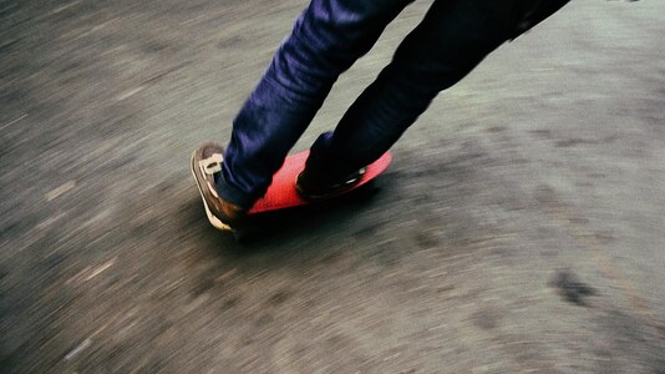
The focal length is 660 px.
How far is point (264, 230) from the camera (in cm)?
202.2
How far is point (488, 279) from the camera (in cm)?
197.7
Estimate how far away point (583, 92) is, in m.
2.58
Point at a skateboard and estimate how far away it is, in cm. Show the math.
Location: (290, 193)
Opposite edges: (198, 186), (390, 158)
Apparent size = sqrt((390 - 198)**2 + (186 - 158)**2) = 194 px
True size ~ 58.3 cm
Depth = focal length * true size / apparent size = 660 * 58.3 / 194 = 198.3 cm
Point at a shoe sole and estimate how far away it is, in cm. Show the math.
Location: (199, 187)
Opposite edges: (192, 153), (223, 231)
Apparent size = sqrt((223 - 192)**2 + (231 - 153)**2) = 84 px
True size ~ 24.0 cm
Depth = focal length * true size / apparent size = 660 * 24.0 / 84 = 188.6 cm
